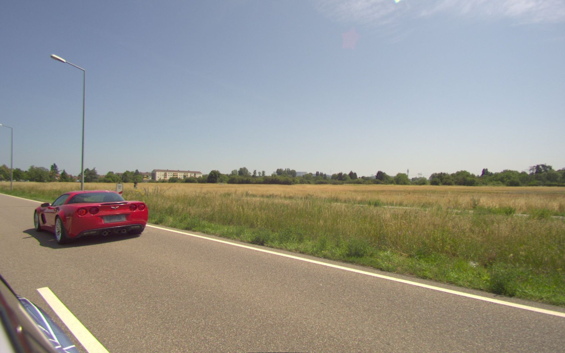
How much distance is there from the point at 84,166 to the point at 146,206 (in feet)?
49.9

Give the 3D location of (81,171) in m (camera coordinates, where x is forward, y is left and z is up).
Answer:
(18.21, 12.19, 0.25)

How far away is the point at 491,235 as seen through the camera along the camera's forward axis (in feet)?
20.4

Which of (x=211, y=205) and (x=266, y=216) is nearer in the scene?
(x=266, y=216)

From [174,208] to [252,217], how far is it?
4494mm

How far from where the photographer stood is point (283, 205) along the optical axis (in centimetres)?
1141

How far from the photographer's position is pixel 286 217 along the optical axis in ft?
28.8

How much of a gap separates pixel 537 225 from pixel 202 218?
9.67 m

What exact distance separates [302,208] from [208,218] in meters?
3.44

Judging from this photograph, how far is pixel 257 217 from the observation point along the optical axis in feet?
29.2

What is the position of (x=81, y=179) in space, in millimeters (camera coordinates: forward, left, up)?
(18183, 12172, -236)

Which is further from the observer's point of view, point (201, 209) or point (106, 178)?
point (106, 178)

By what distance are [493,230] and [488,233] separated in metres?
0.39

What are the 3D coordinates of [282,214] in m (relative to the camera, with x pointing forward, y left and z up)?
(9.38, -0.14, -1.20)

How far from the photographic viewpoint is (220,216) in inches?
390

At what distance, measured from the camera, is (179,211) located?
44.5 feet

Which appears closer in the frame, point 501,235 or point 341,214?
point 501,235

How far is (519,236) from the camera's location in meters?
5.78

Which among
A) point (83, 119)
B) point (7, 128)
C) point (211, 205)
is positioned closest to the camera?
point (211, 205)

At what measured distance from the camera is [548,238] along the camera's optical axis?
565 centimetres

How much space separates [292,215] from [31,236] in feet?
23.4

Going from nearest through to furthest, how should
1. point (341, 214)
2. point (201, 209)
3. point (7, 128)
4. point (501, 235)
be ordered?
1. point (501, 235)
2. point (341, 214)
3. point (201, 209)
4. point (7, 128)

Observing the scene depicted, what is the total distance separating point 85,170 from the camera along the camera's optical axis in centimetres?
1845
